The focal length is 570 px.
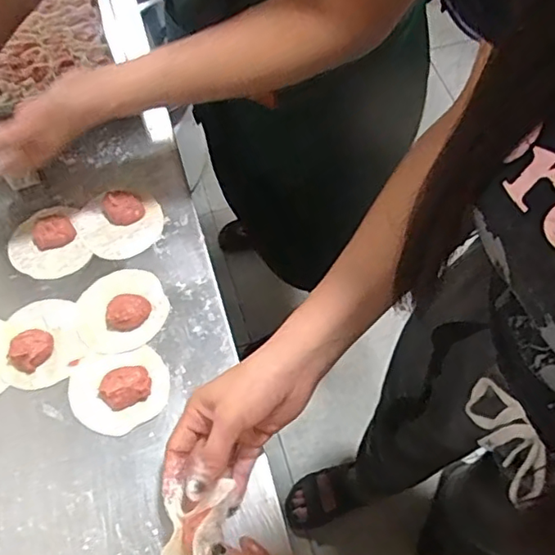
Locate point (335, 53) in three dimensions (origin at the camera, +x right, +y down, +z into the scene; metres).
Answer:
(0.047, -0.182, 0.467)

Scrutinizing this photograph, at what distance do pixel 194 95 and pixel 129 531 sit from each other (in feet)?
1.15

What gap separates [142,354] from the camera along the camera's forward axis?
1.661 ft

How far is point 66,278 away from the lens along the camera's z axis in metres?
0.54

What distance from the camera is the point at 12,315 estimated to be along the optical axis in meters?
0.53

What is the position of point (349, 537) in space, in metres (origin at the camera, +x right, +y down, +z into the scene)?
(0.145, 0.525, 1.158)

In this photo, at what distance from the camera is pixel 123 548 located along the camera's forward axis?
1.426 ft

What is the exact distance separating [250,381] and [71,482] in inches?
7.14

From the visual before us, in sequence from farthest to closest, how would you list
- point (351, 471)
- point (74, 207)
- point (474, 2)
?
point (351, 471), point (74, 207), point (474, 2)

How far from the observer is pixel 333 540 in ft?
3.80

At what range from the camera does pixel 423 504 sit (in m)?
1.17

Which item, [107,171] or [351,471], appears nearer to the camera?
[107,171]

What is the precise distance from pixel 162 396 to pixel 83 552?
0.13 metres

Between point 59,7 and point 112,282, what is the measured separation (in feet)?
1.19

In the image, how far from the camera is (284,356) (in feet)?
1.32

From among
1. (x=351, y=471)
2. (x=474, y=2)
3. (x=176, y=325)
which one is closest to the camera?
(x=474, y=2)

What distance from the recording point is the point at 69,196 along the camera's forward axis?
59.0cm

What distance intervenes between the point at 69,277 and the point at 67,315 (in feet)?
0.13

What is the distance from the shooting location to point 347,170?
0.81m

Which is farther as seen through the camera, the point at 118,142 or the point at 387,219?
the point at 118,142

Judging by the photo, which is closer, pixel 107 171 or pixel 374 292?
pixel 374 292

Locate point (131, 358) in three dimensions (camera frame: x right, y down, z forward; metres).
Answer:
(-0.128, 0.071, 0.503)

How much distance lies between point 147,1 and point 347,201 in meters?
0.51
